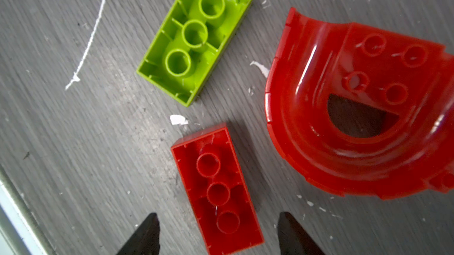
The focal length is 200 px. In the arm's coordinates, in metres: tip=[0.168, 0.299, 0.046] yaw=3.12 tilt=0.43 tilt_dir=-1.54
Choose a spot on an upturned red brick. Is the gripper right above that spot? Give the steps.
Upturned red brick: at (219, 197)
Going straight down, the gripper lands at: (225, 208)
Gap right in the image ≈ -0.003 m
Gap up in the image ≈ 0.005 m
Image right, in the arm's axes = (cos(yaw), sin(yaw)) = (cos(3.12), sin(3.12)) = (-1.000, 0.022)
Image up, in the arm's axes = (-sin(yaw), cos(yaw)) = (-0.022, -1.000)
Move = gap right × image right + gap up × image up = -0.003 × (-1.000, 0.022) + 0.005 × (-0.022, -1.000) = (0.003, -0.005) m
Target = tip + move = (0.168, 0.299) + (0.003, -0.005) = (0.171, 0.294) m
Distance to move = √(0.003² + (-0.005)²) = 0.006 m
Lined up (within 0.02 m)? 0.006 < 0.02, so yes
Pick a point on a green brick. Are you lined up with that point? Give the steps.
Green brick: at (194, 30)
Going straight down, the gripper lands at: (225, 208)
Gap right in the image ≈ -0.017 m
Gap up in the image ≈ 0.088 m
Image right, in the arm's axes = (cos(yaw), sin(yaw)) = (cos(3.12), sin(3.12)) = (-1.000, 0.022)
Image up, in the arm's axes = (-sin(yaw), cos(yaw)) = (-0.022, -1.000)
Move = gap right × image right + gap up × image up = -0.017 × (-1.000, 0.022) + 0.088 × (-0.022, -1.000) = (0.015, -0.088) m
Target = tip + move = (0.168, 0.299) + (0.015, -0.088) = (0.183, 0.211) m
Distance to move = √(0.015² + (-0.088)²) = 0.089 m
Lined up (within 0.02 m)? 0.089 ≥ 0.02, so no
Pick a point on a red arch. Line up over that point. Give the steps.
Red arch: at (364, 113)
Going straight down, the gripper lands at: (225, 208)
Gap right in the image ≈ 0.085 m
Gap up in the image ≈ 0.047 m
Image right, in the arm's axes = (cos(yaw), sin(yaw)) = (cos(3.12), sin(3.12)) = (-1.000, 0.022)
Image up, in the arm's axes = (-sin(yaw), cos(yaw)) = (-0.022, -1.000)
Move = gap right × image right + gap up × image up = 0.085 × (-1.000, 0.022) + 0.047 × (-0.022, -1.000) = (-0.086, -0.045) m
Target = tip + move = (0.168, 0.299) + (-0.086, -0.045) = (0.082, 0.254) m
Distance to move = √((-0.086)² + (-0.045)²) = 0.097 m
Lined up before the move (within 0.02 m)? 0.097 ≥ 0.02, so no
